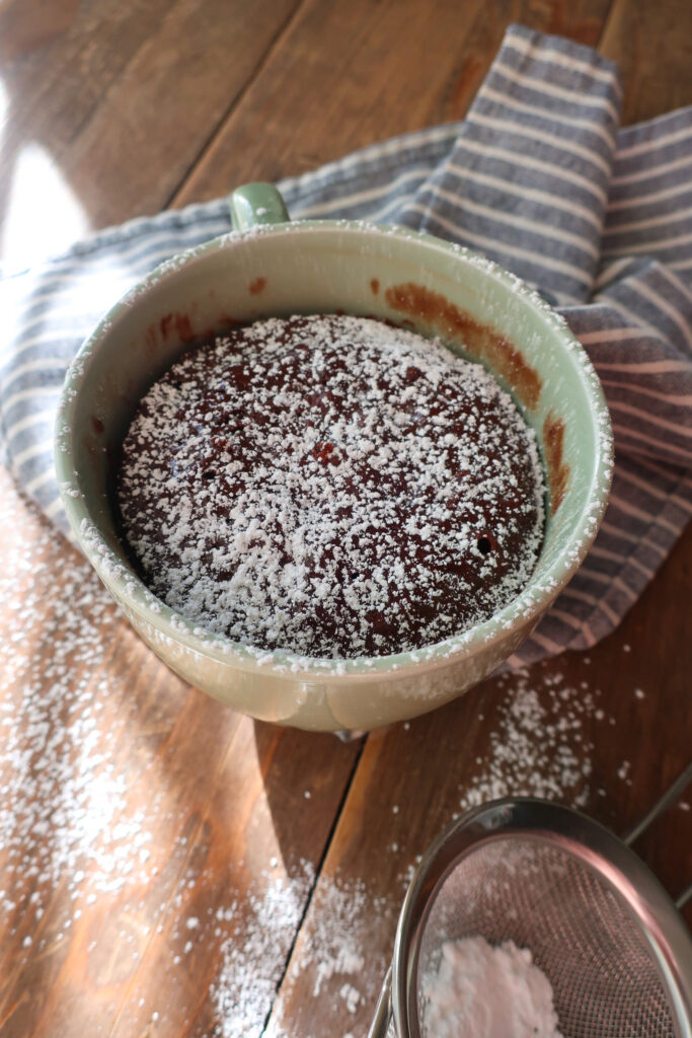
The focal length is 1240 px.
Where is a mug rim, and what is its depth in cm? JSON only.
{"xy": [291, 659], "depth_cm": 22.0}
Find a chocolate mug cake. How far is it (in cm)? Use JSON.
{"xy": [330, 489], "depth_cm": 25.6}
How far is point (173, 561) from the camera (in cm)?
24.8
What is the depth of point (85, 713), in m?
0.29
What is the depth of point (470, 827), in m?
0.27
